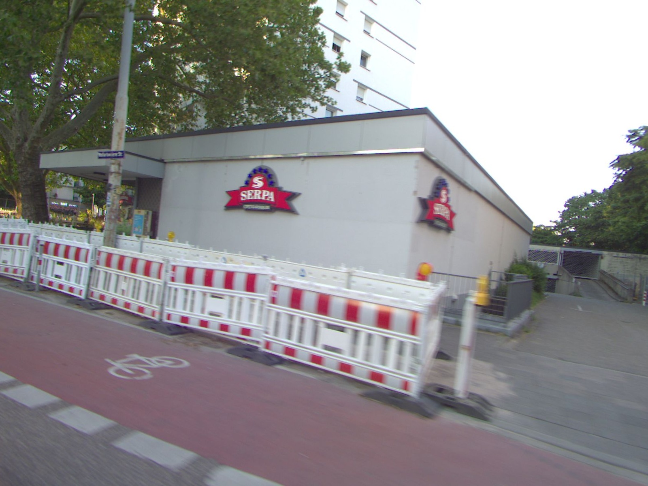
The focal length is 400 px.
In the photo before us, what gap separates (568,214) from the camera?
64.0m

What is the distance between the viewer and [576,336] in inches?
394

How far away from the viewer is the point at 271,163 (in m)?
11.0

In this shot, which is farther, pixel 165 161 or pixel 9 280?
pixel 165 161

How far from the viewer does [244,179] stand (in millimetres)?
11606

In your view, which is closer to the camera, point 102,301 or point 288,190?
point 102,301

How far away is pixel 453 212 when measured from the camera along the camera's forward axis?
36.7 ft

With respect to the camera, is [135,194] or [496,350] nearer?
[496,350]

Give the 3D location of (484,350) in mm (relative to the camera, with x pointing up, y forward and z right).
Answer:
(-1805, 6977, 2814)

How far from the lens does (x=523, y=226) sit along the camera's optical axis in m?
23.0

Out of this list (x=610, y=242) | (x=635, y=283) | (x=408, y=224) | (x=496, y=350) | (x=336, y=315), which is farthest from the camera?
(x=610, y=242)

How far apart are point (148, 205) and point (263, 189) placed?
542 cm

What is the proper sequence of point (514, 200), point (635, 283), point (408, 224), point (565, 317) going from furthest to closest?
point (635, 283)
point (514, 200)
point (565, 317)
point (408, 224)

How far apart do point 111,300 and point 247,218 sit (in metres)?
4.96

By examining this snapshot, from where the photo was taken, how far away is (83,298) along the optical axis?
7.33 metres

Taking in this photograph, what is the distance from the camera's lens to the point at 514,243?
21555 millimetres

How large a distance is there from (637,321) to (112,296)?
62.5 ft

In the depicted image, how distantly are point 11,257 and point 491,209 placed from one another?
1508cm

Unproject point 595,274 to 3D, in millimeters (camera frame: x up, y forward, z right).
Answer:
(-2890, 38333, 25895)

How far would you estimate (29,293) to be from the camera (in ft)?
25.7

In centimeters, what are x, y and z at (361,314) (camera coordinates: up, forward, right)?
(-80, 459, 43)

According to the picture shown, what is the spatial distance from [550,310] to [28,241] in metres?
18.0

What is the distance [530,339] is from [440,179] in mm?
4030
